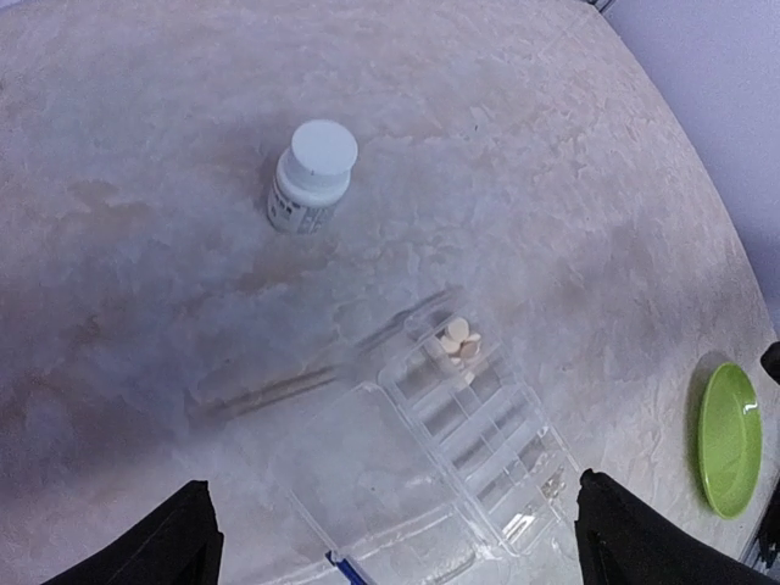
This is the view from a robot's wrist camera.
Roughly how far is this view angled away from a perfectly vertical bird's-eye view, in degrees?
28°
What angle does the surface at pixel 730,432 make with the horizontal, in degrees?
1°
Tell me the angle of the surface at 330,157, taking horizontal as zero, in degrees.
2°
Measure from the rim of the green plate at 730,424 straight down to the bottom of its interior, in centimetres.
1 cm
